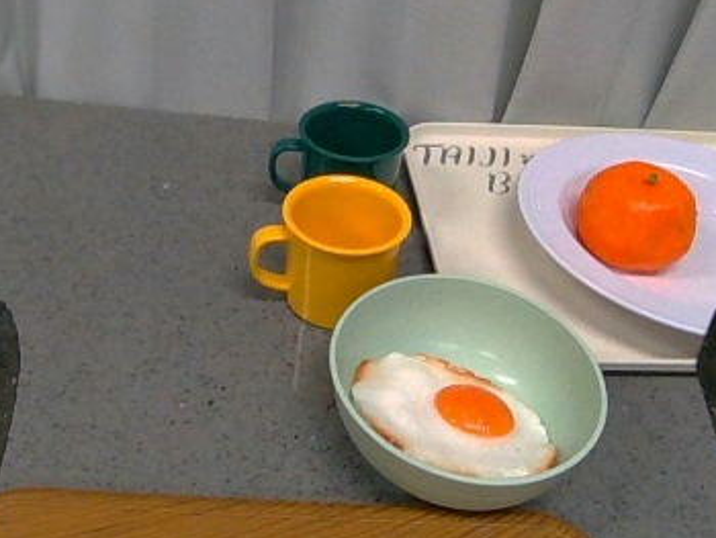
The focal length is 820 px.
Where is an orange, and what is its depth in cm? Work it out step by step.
Position in the image: (635, 207)
Opposite edges: (637, 162), (637, 271)
Size in the image = 271 - 162 = 109 px
Physical size ≈ 7.1 cm
Depth = focal length * physical size / size in the image = 820 * 7.1 / 109 = 53.4 cm
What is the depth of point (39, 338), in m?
0.476
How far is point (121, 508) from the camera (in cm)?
37.0
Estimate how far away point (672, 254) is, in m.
0.525
